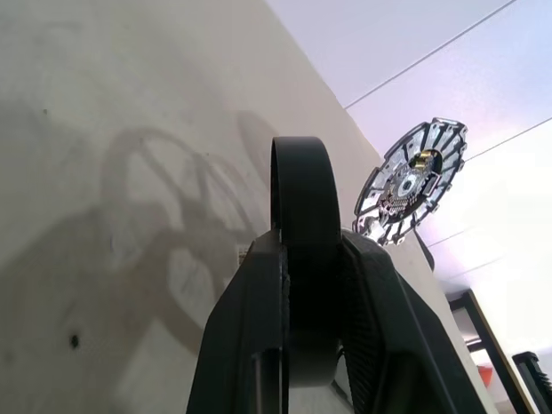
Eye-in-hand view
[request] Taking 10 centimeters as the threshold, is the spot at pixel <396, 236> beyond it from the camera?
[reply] Yes.
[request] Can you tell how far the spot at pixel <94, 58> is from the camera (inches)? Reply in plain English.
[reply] From the lens, the spot at pixel <94, 58> is about 6 inches away.
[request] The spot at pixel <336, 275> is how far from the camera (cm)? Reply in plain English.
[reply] From where the picture was taken, the spot at pixel <336, 275> is about 8 centimeters away.
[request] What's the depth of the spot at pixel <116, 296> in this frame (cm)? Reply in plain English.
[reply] The camera is separated from the spot at pixel <116, 296> by 10 centimeters.
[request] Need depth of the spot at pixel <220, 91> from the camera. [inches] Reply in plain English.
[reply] In this image, the depth of the spot at pixel <220, 91> is roughly 9 inches.
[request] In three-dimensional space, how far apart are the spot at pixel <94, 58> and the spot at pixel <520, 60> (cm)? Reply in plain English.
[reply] The Euclidean distance from the spot at pixel <94, 58> to the spot at pixel <520, 60> measures 87 centimeters.
